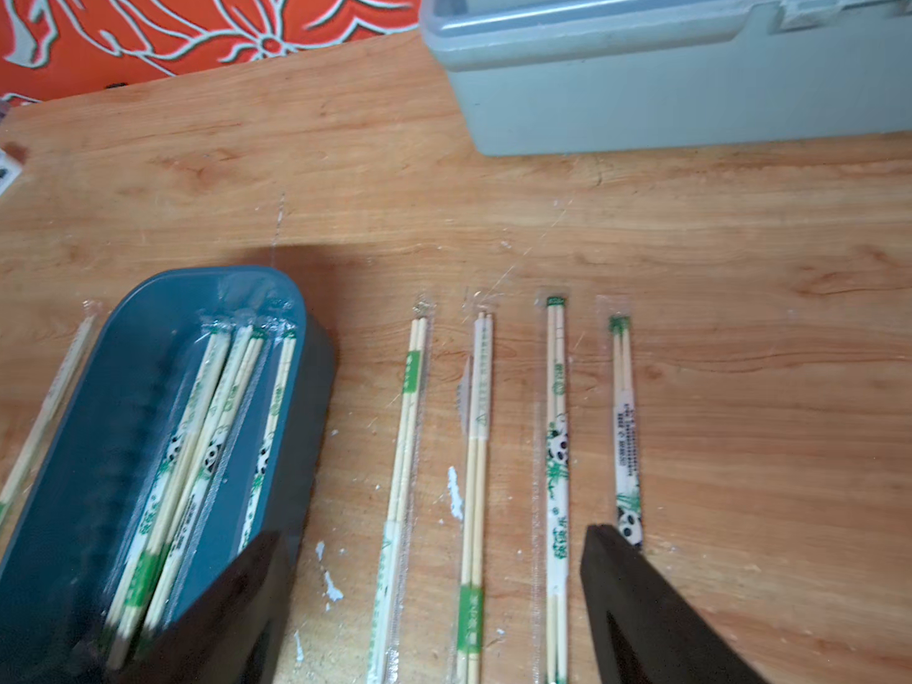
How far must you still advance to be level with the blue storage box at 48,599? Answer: That'd be 9.1 centimetres.
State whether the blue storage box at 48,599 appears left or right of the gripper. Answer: I'm going with left.
